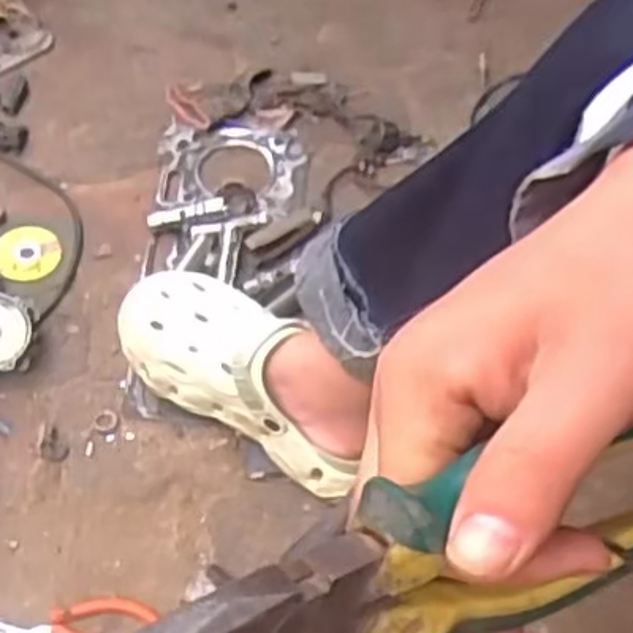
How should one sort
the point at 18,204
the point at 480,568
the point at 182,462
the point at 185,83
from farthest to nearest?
the point at 185,83 > the point at 18,204 > the point at 182,462 > the point at 480,568

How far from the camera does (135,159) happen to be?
930 mm

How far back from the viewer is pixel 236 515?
29.93 inches

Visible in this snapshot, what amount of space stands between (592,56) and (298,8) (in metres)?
0.649

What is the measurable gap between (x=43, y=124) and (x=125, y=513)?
1.341ft

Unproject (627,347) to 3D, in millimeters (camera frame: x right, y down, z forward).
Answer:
(70, 8, 224)

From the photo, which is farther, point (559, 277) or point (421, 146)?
point (421, 146)

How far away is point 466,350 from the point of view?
9.32 inches

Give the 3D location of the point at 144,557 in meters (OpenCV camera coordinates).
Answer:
(-0.136, 0.192, 0.734)

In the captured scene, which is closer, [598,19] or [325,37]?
[598,19]

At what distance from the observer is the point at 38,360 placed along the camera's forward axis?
2.629ft

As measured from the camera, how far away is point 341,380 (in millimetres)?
706

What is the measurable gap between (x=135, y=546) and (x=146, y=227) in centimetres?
30.5

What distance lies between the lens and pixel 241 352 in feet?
2.439

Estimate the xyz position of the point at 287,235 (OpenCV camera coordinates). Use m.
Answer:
(-0.028, -0.073, 0.882)

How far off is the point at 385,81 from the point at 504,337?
809 mm

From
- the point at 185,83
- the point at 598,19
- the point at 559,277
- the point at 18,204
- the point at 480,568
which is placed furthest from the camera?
the point at 185,83

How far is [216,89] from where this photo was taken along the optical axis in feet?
3.196

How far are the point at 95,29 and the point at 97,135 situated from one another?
139mm

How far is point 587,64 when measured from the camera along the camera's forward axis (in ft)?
1.429

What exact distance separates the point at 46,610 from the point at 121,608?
57mm

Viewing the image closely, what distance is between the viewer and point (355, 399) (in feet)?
2.322
